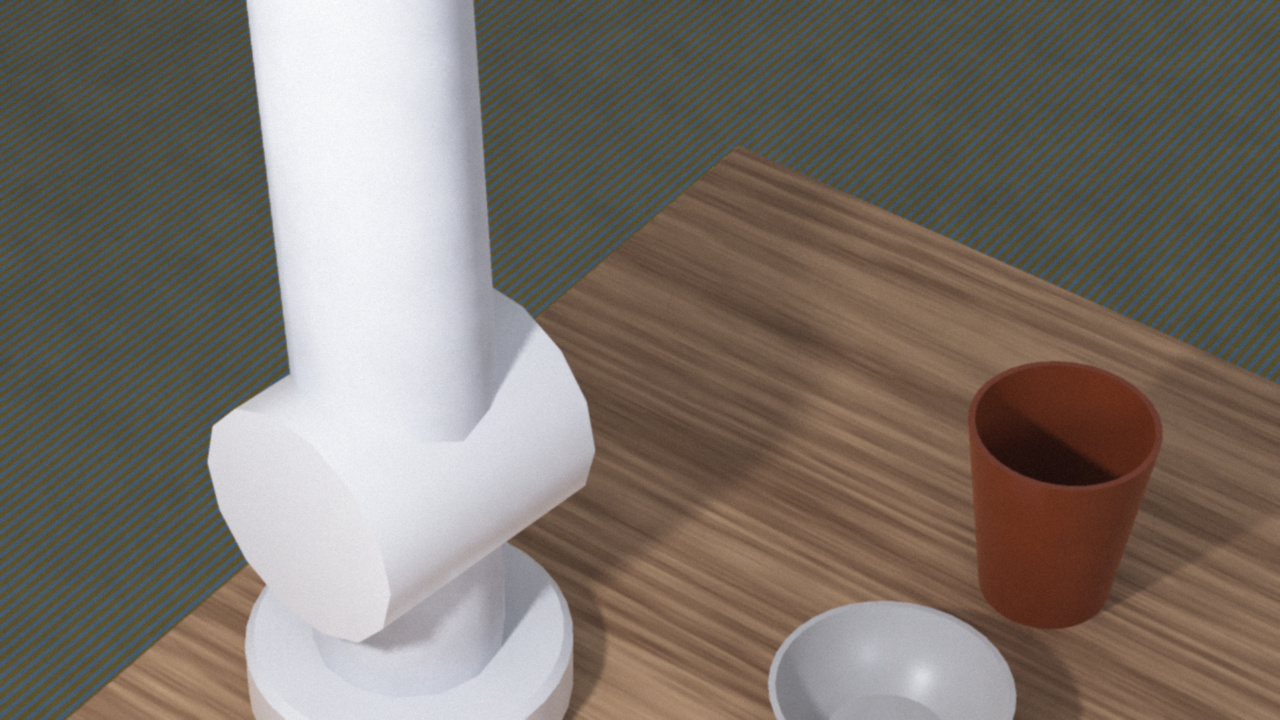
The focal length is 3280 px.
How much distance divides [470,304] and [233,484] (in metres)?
0.139

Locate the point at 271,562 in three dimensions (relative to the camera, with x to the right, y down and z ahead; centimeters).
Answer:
(-15.1, 8.3, 134.3)

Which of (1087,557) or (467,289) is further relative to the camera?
(1087,557)

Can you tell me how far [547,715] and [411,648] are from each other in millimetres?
71

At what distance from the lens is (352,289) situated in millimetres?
1242

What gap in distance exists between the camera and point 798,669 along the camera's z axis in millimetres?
1413

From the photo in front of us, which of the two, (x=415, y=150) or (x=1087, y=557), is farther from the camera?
(x=1087, y=557)

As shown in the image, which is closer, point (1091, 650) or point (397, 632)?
point (397, 632)

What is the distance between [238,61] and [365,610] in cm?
207.3

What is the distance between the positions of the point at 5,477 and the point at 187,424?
167mm

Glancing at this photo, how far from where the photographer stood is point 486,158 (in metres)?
3.203

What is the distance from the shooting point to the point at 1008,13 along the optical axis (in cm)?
340.6

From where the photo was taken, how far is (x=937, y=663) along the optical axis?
1425mm

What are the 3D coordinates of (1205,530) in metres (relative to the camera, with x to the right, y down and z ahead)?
(0.262, 0.079, 1.516)

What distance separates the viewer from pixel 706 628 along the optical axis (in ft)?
4.800

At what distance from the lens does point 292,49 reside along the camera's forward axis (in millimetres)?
1180

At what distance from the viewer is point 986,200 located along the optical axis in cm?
316.6
